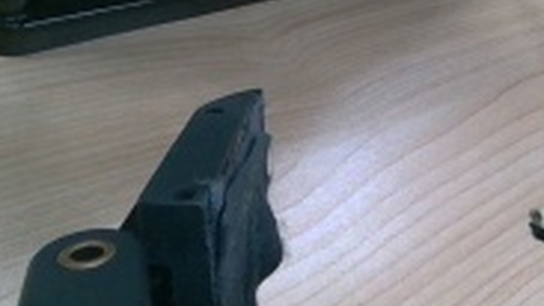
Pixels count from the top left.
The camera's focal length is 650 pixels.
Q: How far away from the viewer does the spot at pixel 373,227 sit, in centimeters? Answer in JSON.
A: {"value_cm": 21.4}
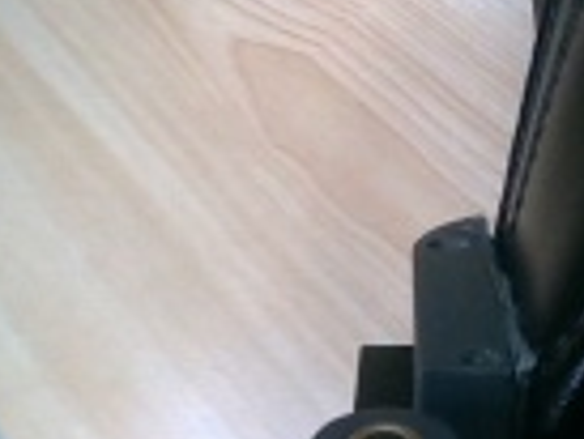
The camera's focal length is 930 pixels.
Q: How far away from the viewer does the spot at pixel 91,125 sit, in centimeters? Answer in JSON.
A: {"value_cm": 27.8}
